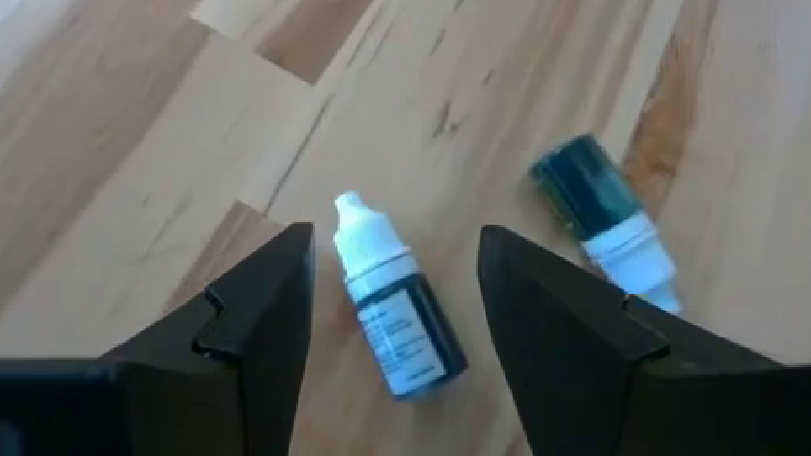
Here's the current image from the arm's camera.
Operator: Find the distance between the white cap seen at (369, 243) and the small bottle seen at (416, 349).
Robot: 25 mm
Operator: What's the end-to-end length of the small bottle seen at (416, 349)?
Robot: 49 mm
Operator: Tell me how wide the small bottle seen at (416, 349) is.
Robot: 17 mm
